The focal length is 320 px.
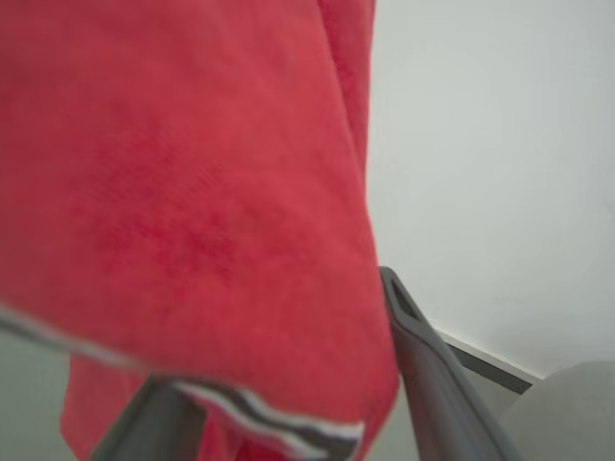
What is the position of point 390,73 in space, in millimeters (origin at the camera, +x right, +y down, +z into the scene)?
(149, -282, 577)

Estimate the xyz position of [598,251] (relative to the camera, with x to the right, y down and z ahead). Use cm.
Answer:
(48.7, 3.4, 49.3)

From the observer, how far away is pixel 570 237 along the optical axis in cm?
50.9

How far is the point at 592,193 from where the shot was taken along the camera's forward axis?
0.473m

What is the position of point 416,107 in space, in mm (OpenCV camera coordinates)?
(196, -221, 573)

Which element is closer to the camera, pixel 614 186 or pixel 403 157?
pixel 614 186

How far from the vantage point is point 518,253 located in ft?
1.847

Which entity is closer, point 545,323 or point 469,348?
point 545,323

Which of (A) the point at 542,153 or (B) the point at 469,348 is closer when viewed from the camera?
(A) the point at 542,153

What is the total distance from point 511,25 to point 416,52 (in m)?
0.142

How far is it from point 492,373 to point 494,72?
1.927ft

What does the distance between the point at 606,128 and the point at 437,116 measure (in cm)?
24.6

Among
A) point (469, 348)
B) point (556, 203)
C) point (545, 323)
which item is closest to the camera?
point (556, 203)

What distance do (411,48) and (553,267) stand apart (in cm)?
46.0

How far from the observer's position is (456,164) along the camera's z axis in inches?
22.43

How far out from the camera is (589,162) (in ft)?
1.521

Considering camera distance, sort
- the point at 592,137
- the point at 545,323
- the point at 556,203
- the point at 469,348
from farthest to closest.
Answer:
the point at 469,348, the point at 545,323, the point at 556,203, the point at 592,137

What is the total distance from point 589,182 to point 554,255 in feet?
0.440

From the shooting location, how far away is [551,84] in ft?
1.505

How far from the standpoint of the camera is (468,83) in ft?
1.698

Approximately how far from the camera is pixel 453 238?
620mm

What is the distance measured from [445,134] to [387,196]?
0.163 meters

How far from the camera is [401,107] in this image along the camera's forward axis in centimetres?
58.7
